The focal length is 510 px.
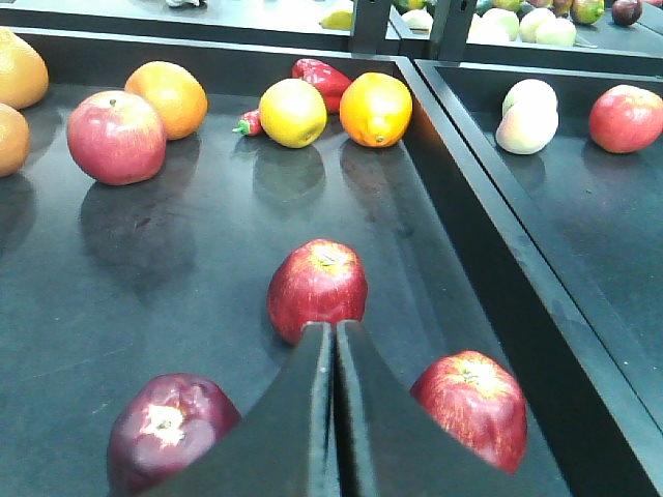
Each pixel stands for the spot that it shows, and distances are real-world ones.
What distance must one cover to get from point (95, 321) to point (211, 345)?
0.09 m

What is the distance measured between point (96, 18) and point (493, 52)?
644 millimetres

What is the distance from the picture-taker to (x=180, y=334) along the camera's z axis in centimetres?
40.2

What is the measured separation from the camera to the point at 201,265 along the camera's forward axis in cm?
46.9

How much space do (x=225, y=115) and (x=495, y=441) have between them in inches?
22.49

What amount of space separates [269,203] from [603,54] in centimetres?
70.7

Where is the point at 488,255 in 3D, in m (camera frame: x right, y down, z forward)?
(0.142, 0.020, 0.457)

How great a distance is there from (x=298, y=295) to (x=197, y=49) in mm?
515

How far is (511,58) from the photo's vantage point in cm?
89.4

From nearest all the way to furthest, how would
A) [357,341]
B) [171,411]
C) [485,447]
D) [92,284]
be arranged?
[357,341], [171,411], [485,447], [92,284]

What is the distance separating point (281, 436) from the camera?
0.07m

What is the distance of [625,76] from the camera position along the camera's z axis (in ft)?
2.72

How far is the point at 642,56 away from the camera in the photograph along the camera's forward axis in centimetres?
91.8

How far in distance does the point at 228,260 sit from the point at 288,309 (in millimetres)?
132

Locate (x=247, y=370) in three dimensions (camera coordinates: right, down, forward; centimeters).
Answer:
(-6.1, 10.3, 38.3)

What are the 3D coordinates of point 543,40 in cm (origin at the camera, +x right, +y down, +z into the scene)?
(43.0, -38.6, 103.6)

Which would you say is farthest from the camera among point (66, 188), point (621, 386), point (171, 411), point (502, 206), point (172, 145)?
point (172, 145)

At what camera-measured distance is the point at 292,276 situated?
0.37 metres

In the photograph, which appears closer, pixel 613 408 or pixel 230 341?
pixel 613 408

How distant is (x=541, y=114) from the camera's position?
671mm

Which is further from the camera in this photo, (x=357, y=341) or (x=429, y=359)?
(x=429, y=359)

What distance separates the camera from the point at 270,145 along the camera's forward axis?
0.67 meters

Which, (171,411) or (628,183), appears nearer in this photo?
(171,411)
